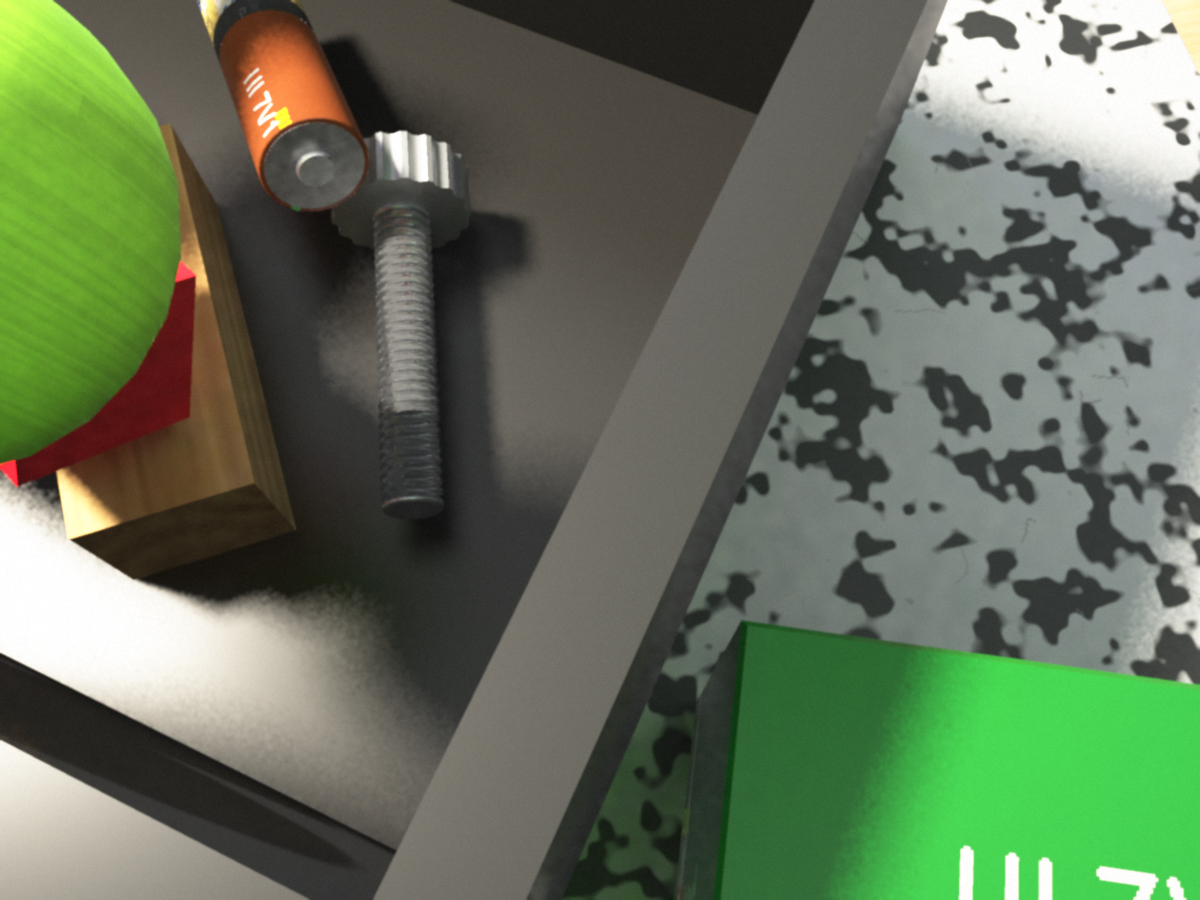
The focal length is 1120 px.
Is the battery located at <287, 102> nearer than 9.7 cm to the camera or not?
no
Work out whether pixel <947, 815> or the bolt located at <403, 225> is the more distant one.
the bolt located at <403, 225>
Guess how far pixel <54, 356> is from the lens. I need it in cm.
about 11.8 cm
Seen from the camera, which is farther off, pixel <148, 796> or pixel <60, 481>?
pixel <60, 481>
I want to know how far pixel <6, 789> is from the camera. I need it in cm.
about 9.6 cm
What's the distance from my viewpoint to pixel <367, 403> (cm)?
about 23.5 cm
Pixel <776, 762>: less than 7 cm from camera?
no
